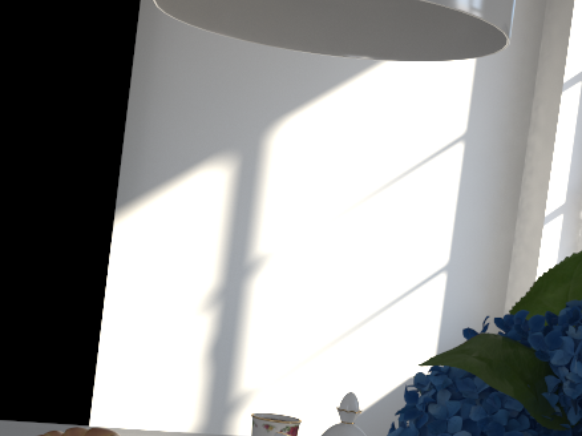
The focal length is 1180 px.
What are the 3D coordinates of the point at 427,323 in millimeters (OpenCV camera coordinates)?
(483, 375, 4166)

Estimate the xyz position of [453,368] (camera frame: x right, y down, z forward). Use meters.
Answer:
(0.10, 0.09, 0.71)

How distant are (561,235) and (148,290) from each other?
4.82 feet

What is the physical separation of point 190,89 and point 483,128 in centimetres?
109

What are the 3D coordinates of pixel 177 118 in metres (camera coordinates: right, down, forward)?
(-0.37, -0.32, 3.82)

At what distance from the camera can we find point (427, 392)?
71 centimetres

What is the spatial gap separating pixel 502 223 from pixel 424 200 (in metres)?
0.33

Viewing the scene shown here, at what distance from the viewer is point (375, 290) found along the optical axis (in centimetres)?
409

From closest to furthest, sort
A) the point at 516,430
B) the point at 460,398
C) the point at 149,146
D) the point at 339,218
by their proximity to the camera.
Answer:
1. the point at 516,430
2. the point at 460,398
3. the point at 149,146
4. the point at 339,218

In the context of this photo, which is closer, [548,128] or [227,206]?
[227,206]

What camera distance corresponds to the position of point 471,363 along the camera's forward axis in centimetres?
67

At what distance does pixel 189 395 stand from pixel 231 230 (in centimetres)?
56

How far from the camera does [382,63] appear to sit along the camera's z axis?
408cm

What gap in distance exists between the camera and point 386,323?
4.11 meters

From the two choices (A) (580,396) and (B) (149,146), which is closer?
(A) (580,396)

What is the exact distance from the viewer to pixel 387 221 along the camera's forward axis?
4099mm

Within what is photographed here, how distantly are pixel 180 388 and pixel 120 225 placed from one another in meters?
0.57

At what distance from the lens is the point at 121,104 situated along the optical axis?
3548mm

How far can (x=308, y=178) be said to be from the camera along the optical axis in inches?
157

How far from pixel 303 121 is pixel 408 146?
401 millimetres

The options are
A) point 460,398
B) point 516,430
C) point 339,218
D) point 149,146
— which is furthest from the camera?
point 339,218

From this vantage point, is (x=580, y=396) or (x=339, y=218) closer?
(x=580, y=396)

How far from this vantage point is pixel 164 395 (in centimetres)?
382
